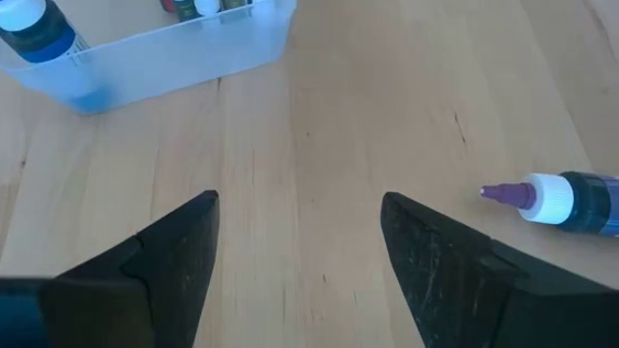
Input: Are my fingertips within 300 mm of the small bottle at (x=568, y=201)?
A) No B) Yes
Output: B) Yes
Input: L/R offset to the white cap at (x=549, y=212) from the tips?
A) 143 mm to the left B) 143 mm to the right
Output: B) 143 mm to the right
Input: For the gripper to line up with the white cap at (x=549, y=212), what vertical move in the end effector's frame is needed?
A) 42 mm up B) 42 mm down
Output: B) 42 mm down
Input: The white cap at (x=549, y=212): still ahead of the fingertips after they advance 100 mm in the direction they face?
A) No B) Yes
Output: A) No
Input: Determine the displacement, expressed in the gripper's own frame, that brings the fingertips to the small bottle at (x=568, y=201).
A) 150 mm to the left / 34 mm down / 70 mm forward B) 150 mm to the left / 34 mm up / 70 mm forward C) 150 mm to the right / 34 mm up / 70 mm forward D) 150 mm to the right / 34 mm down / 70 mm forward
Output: D) 150 mm to the right / 34 mm down / 70 mm forward
